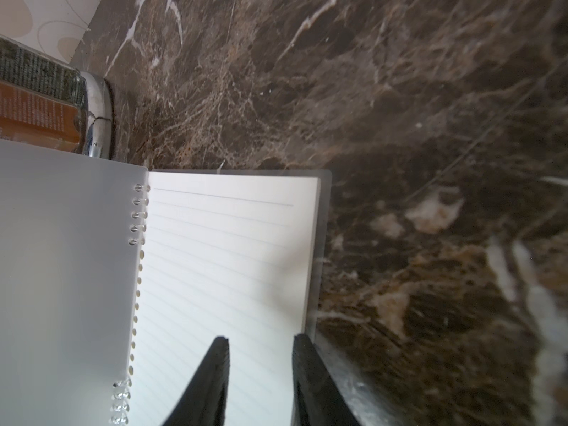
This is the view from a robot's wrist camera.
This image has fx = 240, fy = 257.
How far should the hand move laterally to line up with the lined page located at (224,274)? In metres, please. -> 0.021 left
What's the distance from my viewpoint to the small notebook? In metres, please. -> 0.158
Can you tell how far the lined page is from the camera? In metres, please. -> 0.134
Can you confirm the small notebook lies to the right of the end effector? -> no
